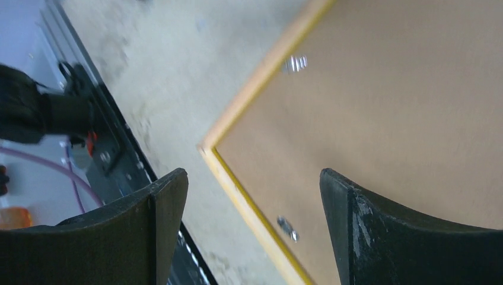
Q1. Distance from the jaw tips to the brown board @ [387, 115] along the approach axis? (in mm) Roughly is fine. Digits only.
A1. 46

